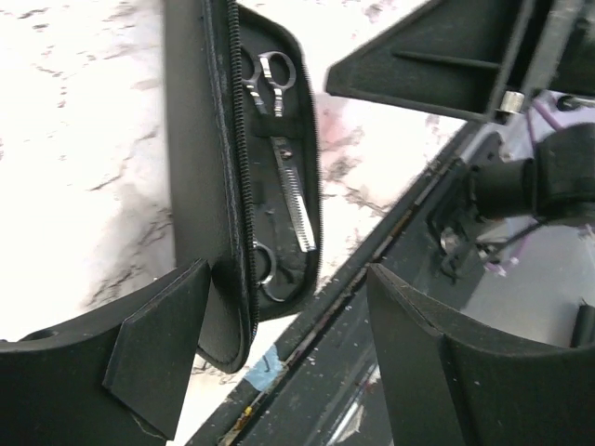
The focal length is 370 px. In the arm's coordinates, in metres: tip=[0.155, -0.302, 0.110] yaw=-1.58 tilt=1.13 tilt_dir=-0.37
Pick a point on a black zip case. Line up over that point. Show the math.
Black zip case: pixel (236, 222)
Spot straight below the gripper: (197, 275)
Error right in the image ≈ -0.023 m (as if seen from straight overhead; perspective puts the point's pixel right of the landing spot)
Error up in the image ≈ 0.019 m
Image right, in the arm's axes = (cos(yaw), sin(yaw)) = (cos(-1.58), sin(-1.58)) = (-0.009, -1.000)
Image up, in the arm's axes = (-sin(yaw), cos(yaw)) = (1.000, -0.009)
Move = error right × image right + error up × image up = -0.023 × (-0.009, -1.000) + 0.019 × (1.000, -0.009) = (0.019, 0.023) m
Target = tip + move = (0.155, -0.302) + (0.019, 0.023) = (0.174, -0.279) m
Length of the move = √(0.019² + 0.023²) = 0.030 m
Already lined up (within 0.02 m)? 0.030 ≥ 0.02, so no
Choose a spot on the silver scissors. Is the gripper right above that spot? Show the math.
Silver scissors: pixel (261, 64)
Spot straight below the gripper: (197, 275)
Error right in the image ≈ 0.035 m
Error up in the image ≈ 0.145 m
Image right, in the arm's axes = (cos(yaw), sin(yaw)) = (cos(-1.58), sin(-1.58)) = (-0.009, -1.000)
Image up, in the arm's axes = (-sin(yaw), cos(yaw)) = (1.000, -0.009)
Move = error right × image right + error up × image up = 0.035 × (-0.009, -1.000) + 0.145 × (1.000, -0.009) = (0.145, -0.036) m
Target = tip + move = (0.155, -0.302) + (0.145, -0.036) = (0.300, -0.338) m
Length of the move = √(0.145² + (-0.036)²) = 0.149 m
Lined up (within 0.02 m)? 0.149 ≥ 0.02, so no
